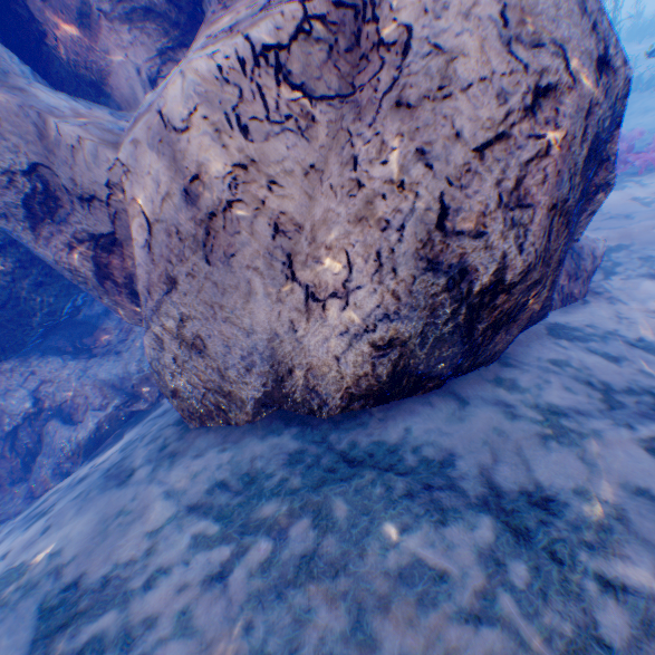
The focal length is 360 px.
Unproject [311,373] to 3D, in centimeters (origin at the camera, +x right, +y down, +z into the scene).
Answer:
(-12, 35, 275)

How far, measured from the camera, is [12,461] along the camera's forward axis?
585cm

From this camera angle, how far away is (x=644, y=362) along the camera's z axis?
3549 mm

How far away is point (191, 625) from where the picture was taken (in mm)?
1880

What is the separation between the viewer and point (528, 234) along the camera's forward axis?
7.75 feet

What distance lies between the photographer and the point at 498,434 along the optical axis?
8.39ft

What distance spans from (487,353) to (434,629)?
1.91m

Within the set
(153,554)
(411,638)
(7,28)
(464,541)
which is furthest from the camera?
(7,28)

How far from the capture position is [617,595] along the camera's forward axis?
1.77 metres

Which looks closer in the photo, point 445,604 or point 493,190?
point 445,604

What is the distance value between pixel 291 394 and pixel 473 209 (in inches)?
75.1

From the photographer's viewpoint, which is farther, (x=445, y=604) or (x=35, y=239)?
(x=35, y=239)

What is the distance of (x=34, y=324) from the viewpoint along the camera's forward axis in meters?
5.39

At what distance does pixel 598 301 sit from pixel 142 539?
550 centimetres

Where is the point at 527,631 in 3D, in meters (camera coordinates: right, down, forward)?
(0.94, 1.43, 1.68)

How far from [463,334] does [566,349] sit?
1677mm

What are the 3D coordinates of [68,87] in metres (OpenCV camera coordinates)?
(-3.30, -3.06, 4.57)

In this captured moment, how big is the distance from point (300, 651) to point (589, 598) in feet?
4.74

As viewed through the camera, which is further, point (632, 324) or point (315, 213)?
point (632, 324)

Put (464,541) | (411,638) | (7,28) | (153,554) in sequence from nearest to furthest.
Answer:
(411,638)
(464,541)
(153,554)
(7,28)

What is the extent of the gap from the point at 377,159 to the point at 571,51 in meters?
1.40

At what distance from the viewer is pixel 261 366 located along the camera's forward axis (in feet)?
9.34

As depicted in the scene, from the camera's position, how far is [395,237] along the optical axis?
2.41m
